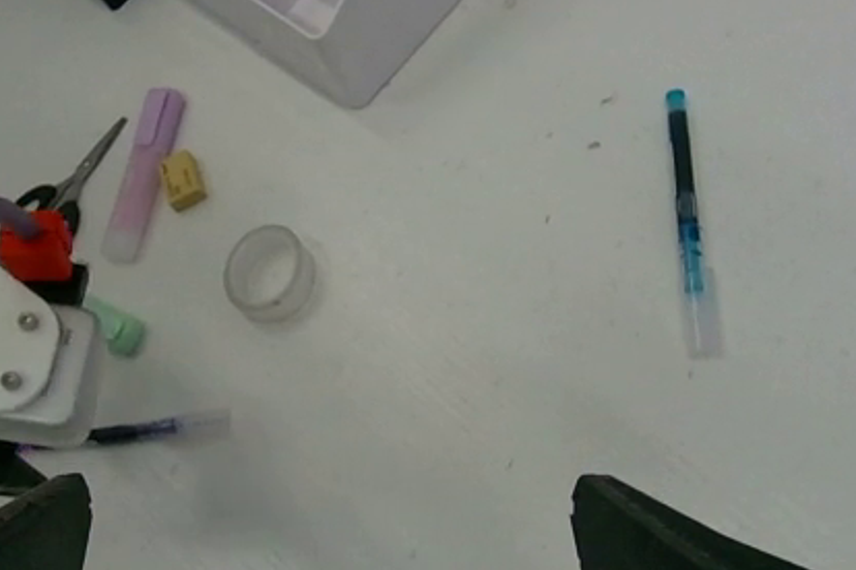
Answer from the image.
Is the small yellow block seen at <178, 168> in the direction the gripper goes when it moves left in the camera image?
A) yes
B) no
Answer:
A
To keep a napkin apart from the small yellow block seen at <178, 168>, which side of the photo, left or right, should it be placed on?
A) right
B) left
Answer:
A
